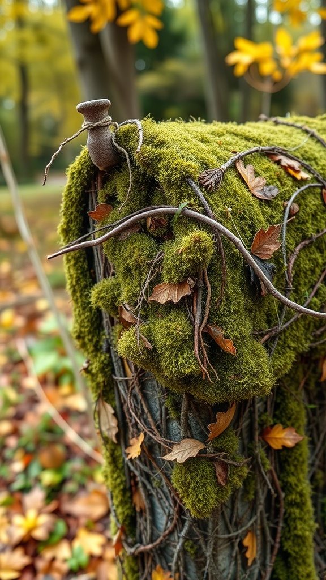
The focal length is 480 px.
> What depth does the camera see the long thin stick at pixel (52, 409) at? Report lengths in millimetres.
1433 mm
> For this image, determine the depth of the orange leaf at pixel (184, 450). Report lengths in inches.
23.2 in
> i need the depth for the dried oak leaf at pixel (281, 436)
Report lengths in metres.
0.693 m
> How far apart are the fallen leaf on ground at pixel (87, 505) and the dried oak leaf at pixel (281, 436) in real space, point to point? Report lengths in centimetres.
67.1 cm
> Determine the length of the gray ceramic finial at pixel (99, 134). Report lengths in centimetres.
8.2 cm
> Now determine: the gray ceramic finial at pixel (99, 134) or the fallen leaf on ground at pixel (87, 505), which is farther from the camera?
the fallen leaf on ground
